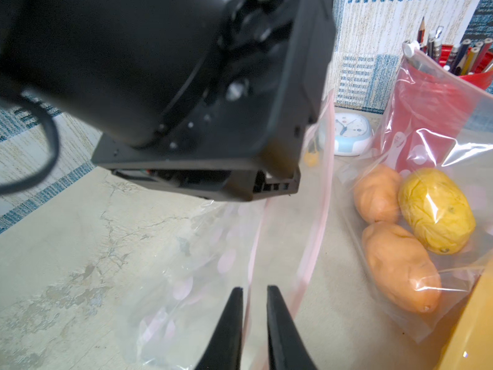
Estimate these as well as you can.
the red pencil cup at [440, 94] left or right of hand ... right
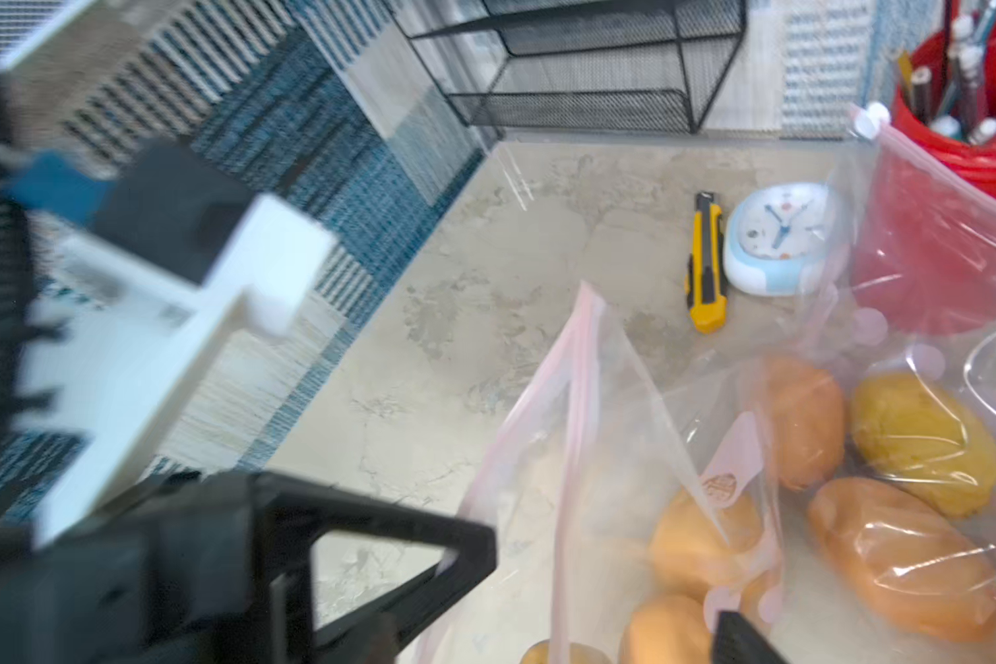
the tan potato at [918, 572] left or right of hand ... right
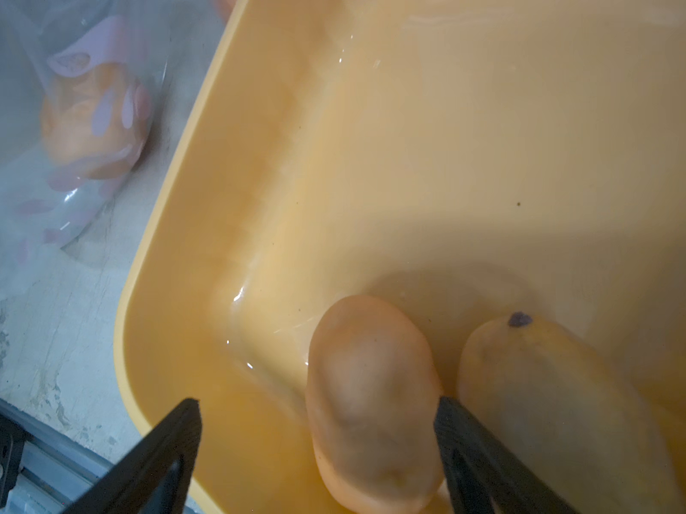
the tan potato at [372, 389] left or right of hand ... right
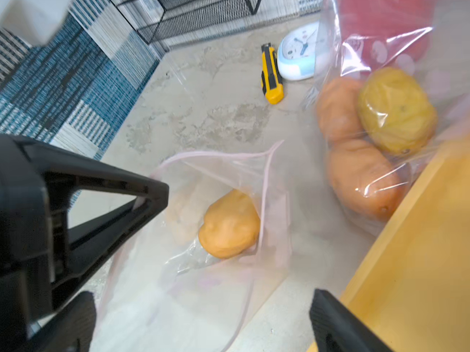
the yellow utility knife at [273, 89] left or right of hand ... right
